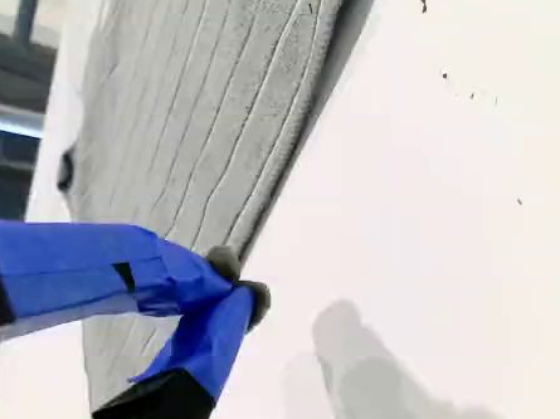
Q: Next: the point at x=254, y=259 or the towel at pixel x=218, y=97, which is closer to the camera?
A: the point at x=254, y=259
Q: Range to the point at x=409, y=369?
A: 12.9 cm
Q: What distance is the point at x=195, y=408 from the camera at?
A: 9.6 cm
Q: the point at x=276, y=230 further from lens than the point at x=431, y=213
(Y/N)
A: Y
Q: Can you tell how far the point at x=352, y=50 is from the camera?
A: 16.2 cm
